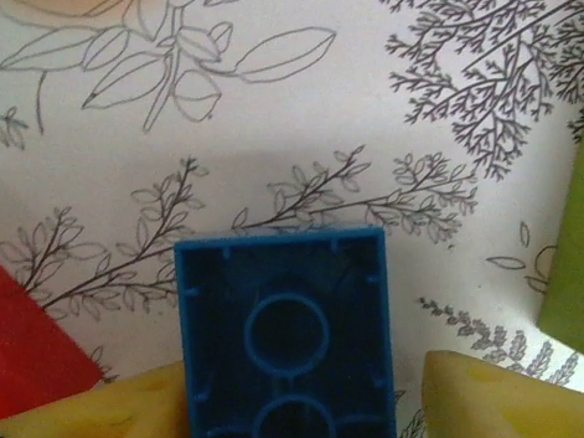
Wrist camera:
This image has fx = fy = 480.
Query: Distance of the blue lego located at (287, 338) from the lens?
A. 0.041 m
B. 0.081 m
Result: B.
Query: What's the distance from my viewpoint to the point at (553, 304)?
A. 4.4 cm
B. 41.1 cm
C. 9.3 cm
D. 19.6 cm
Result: C.
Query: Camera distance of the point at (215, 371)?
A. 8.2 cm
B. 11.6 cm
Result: A.
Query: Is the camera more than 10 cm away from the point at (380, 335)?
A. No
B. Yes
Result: A.
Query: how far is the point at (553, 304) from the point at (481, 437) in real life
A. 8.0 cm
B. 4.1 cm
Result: B.
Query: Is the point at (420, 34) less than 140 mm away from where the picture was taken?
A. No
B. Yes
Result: B.
